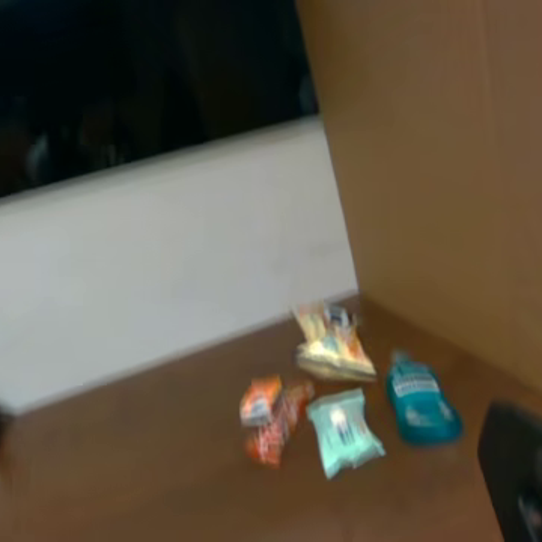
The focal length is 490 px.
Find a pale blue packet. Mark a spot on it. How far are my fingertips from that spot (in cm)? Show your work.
Where the fingertips would meet: pixel (221, 448), depth: about 9.5 cm
Pale blue packet: pixel (344, 429), depth: about 63.4 cm
Forward = object depth - fingertip depth = 63.4 - 9.5 = 53.9 cm
Right of the fingertips: about 15.8 cm
Down from the fingertips: about 17.4 cm
Distance = sqrt(forward^2 + right^2 + down^2) = sqrt(53.9^2 + 15.8^2 + 17.4^2) = 58.8 cm
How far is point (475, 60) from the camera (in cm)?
55.9
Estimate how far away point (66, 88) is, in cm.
85.0
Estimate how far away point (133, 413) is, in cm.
83.7
